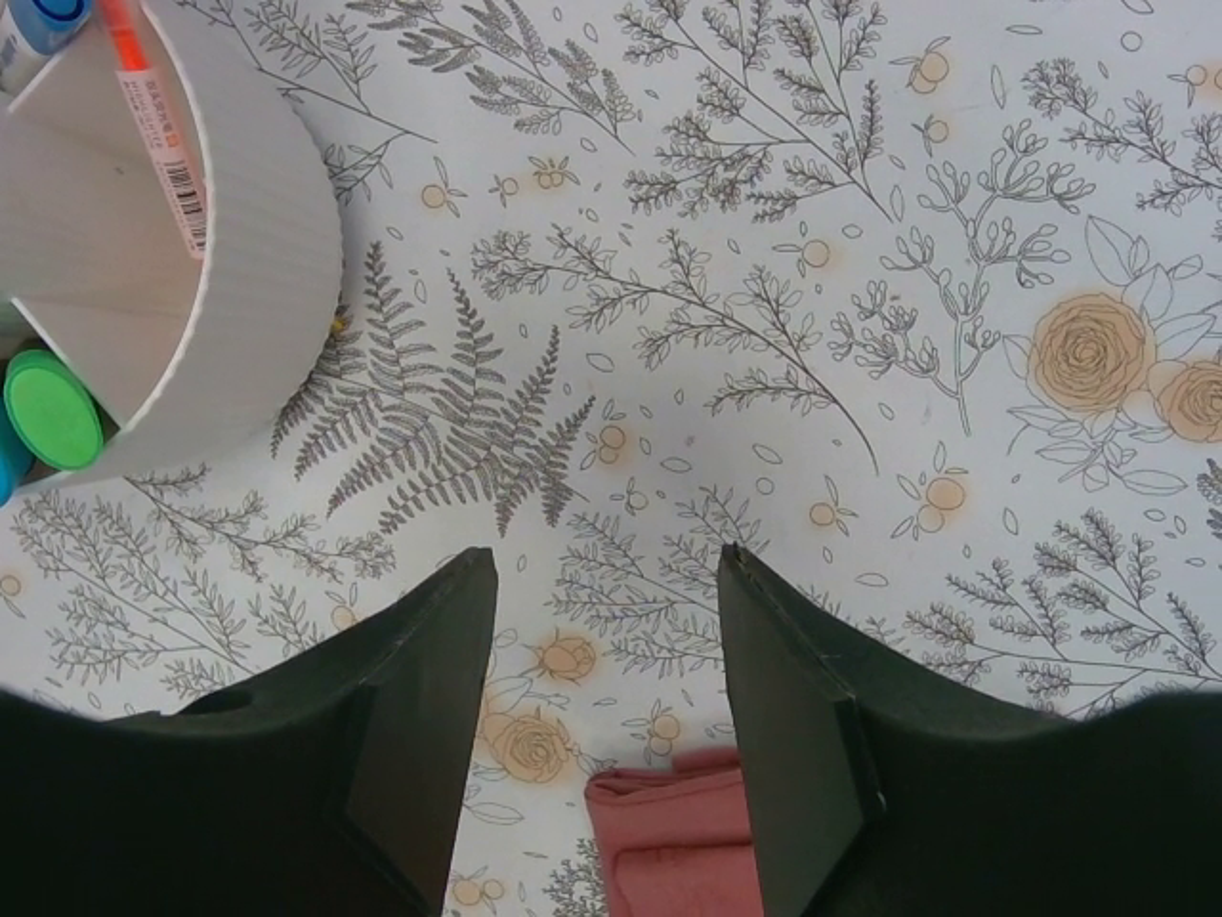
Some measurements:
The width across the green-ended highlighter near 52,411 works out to 16 millimetres.
